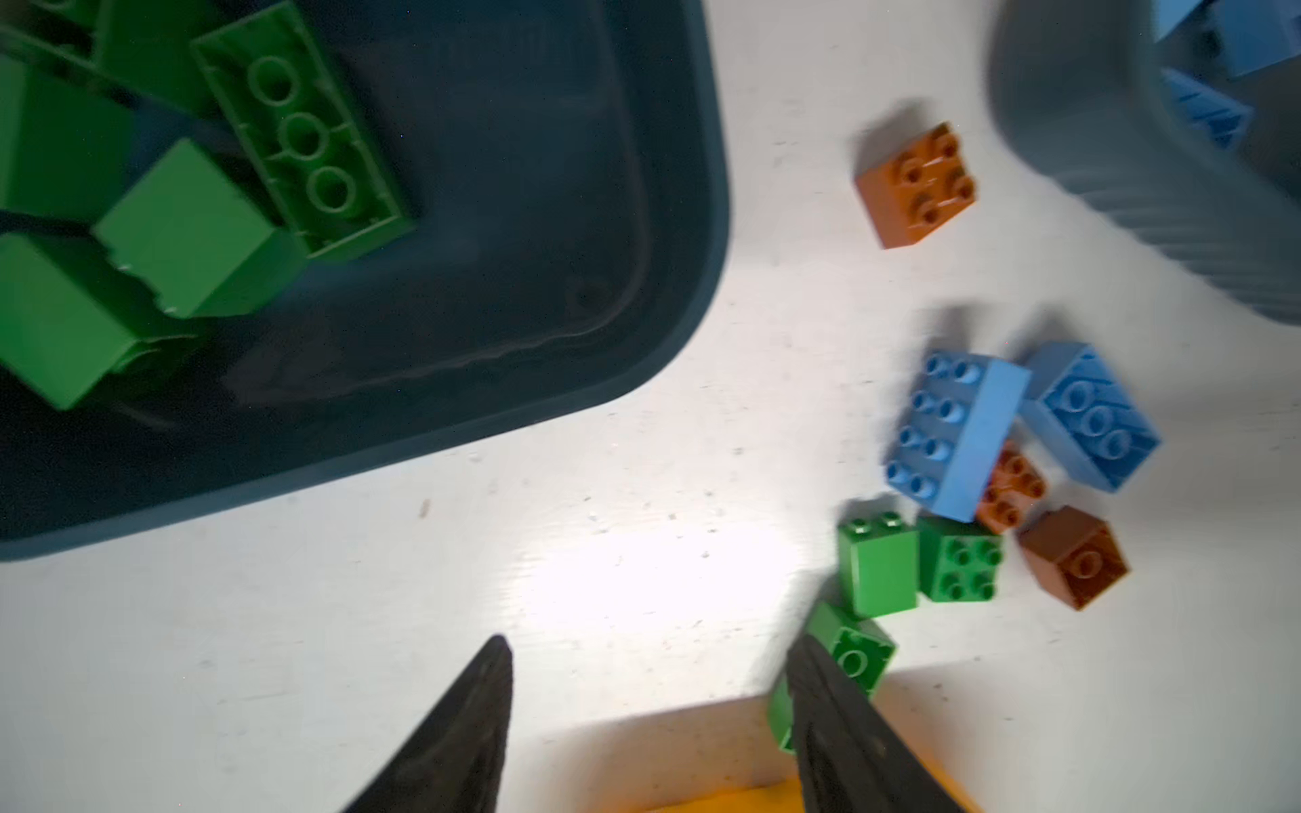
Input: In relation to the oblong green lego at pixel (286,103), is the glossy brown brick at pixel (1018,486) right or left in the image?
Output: right
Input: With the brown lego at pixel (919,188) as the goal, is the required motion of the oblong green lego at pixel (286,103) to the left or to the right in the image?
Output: right
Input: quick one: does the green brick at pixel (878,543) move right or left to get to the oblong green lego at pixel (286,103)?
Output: left
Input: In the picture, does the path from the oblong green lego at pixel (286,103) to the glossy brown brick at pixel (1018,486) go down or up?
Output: down
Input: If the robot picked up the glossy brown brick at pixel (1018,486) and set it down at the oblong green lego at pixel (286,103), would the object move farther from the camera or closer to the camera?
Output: closer
